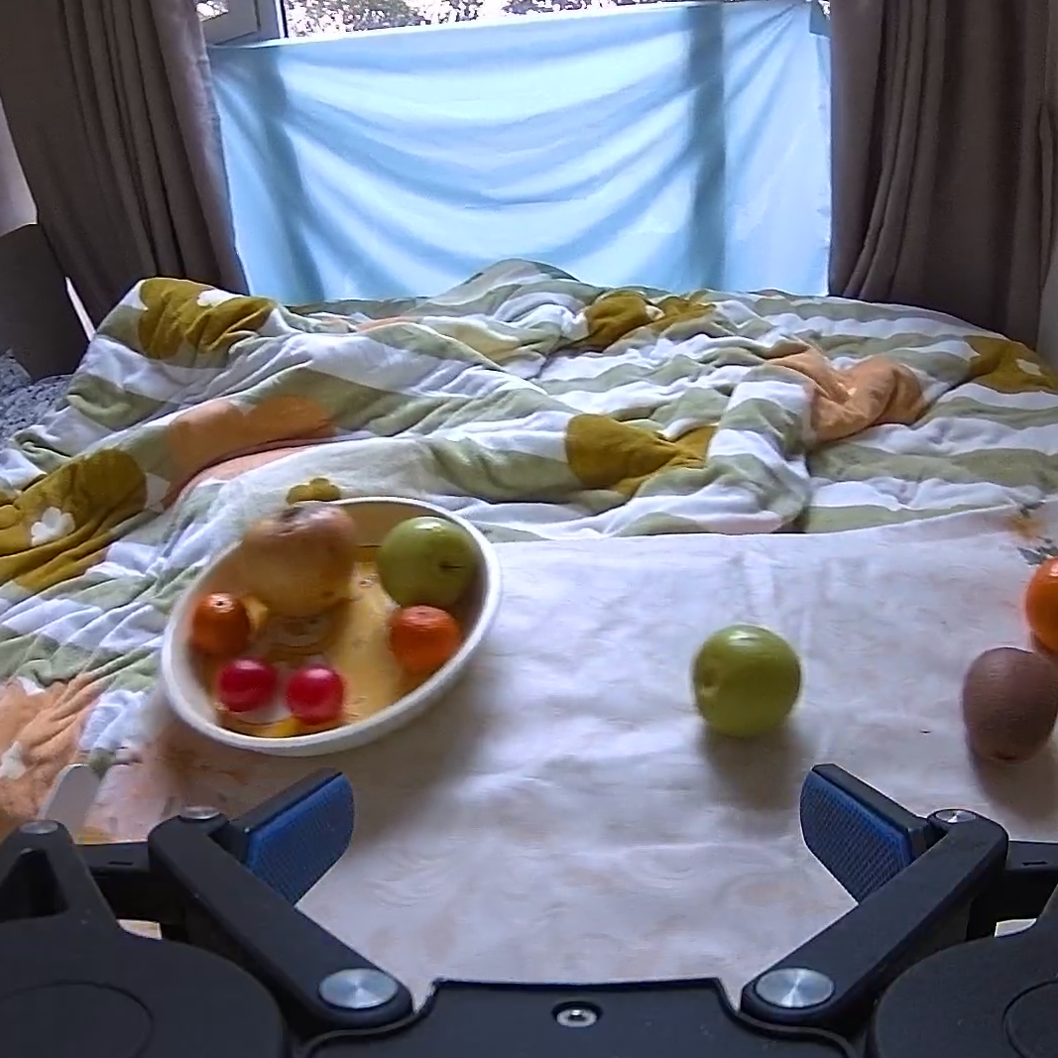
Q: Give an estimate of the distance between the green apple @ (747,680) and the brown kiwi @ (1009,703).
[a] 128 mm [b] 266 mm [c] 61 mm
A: [a]
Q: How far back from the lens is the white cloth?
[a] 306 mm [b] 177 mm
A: [a]
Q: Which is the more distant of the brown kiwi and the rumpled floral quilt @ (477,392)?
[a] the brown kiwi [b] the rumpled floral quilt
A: [b]
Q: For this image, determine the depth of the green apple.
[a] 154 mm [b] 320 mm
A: [b]
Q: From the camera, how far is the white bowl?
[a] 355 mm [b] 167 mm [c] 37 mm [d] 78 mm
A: [a]
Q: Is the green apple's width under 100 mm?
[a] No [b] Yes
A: [b]
